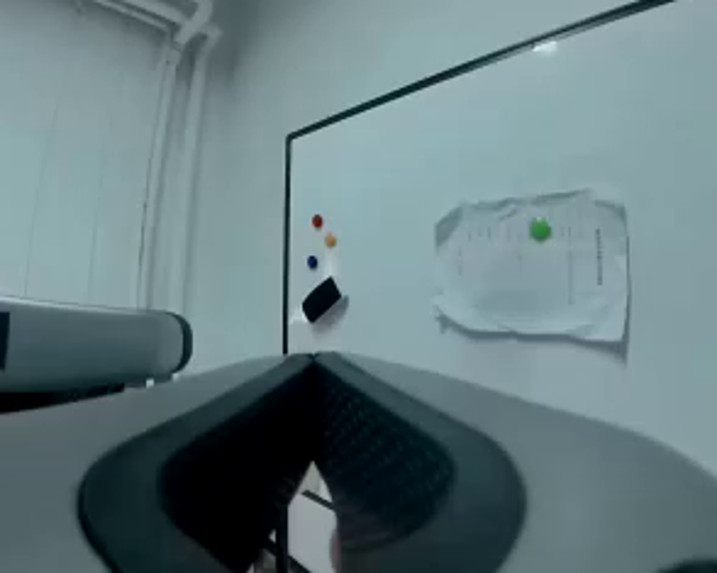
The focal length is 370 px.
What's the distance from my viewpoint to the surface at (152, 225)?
67.1 in
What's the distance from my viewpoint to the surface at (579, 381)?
20.2 in
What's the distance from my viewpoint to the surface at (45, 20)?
45.6 in
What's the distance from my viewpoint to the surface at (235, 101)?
72.2 in
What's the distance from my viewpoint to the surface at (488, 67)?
22.0 in
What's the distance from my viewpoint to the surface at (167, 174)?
68.6 in
